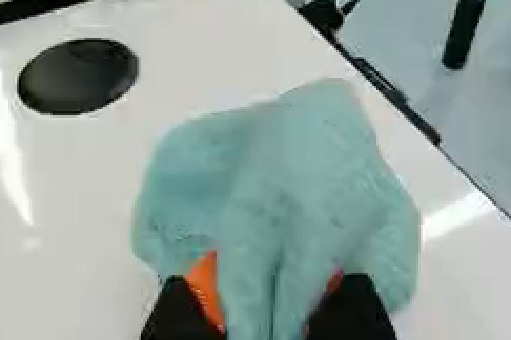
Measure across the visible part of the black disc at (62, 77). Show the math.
Actual size ≈ 8.9 cm
Endpoints: (17, 77), (135, 77)
Size in pixels = 135 - 17 = 118 px
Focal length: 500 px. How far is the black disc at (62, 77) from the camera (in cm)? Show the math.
Depth = focal length × actual size / size in pixels = 500 × 8.9 / 118 = 37.7 cm
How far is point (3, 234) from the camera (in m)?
0.292
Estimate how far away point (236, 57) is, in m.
0.395
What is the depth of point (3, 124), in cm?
34.9
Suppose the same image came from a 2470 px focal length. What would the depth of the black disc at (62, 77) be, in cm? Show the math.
Depth = focal length × actual size / size in pixels = 2470 × 8.9 / 118 = 186.3 cm
